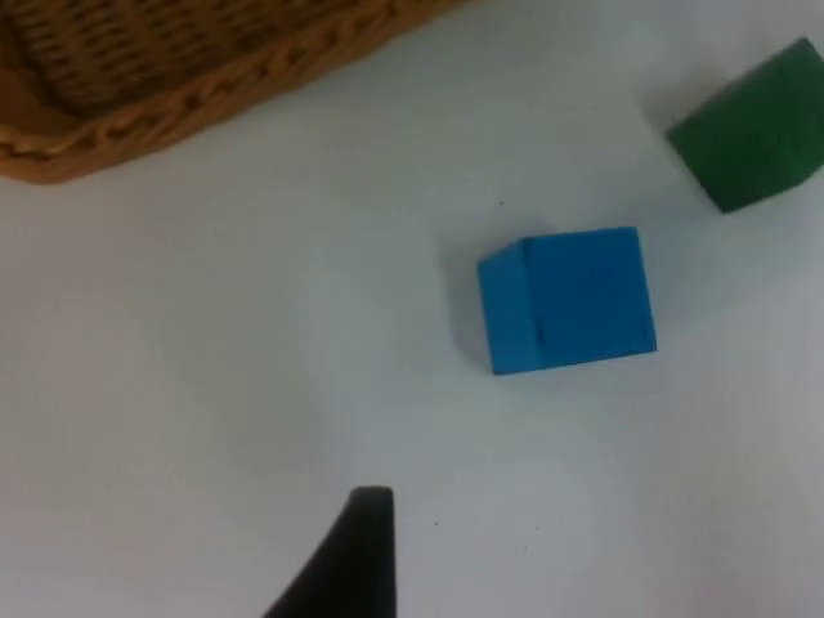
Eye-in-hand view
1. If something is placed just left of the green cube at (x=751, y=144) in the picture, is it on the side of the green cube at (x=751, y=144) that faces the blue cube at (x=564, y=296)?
yes
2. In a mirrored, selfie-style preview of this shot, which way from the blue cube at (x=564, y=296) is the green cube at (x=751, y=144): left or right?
left
